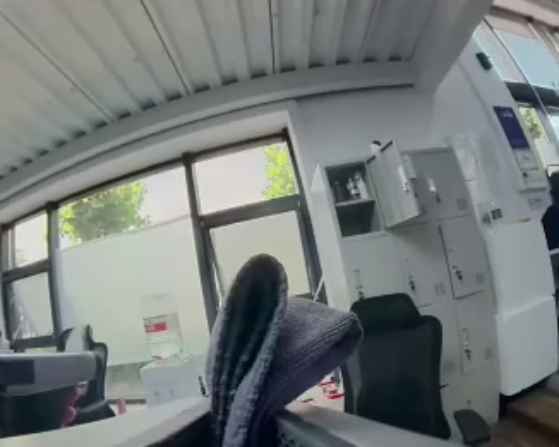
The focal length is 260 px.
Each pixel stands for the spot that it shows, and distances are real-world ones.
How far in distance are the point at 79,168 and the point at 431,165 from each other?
2916 millimetres

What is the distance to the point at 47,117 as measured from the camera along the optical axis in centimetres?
172.5

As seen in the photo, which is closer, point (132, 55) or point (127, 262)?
point (132, 55)

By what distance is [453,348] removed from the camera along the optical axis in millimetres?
1301

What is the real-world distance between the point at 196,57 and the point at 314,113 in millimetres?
1053

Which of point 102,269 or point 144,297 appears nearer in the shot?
point 144,297

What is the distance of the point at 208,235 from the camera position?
2255mm

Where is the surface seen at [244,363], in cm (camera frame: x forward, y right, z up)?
(8.2, -1.1, -4.9)

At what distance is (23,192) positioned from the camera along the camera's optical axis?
81.37 inches

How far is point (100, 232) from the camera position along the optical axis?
2276 mm

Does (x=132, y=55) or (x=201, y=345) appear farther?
(x=201, y=345)

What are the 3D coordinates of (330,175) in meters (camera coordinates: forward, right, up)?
(1.659, 0.316, 0.301)

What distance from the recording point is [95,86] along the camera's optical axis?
1711 millimetres

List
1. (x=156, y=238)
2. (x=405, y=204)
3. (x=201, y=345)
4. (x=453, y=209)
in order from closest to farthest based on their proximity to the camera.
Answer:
1. (x=405, y=204)
2. (x=453, y=209)
3. (x=201, y=345)
4. (x=156, y=238)

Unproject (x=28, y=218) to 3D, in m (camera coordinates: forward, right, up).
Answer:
(2.314, -2.987, 0.198)

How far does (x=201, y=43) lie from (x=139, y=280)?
204.4 centimetres

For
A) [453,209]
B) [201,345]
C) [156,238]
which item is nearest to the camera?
[453,209]

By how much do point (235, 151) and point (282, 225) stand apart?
2.794ft

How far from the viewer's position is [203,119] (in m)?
2.197

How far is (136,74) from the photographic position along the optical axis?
1782 millimetres

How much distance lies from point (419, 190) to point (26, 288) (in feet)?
12.711

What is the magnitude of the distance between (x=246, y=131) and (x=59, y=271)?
2432mm

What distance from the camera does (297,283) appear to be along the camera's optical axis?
2.225 m
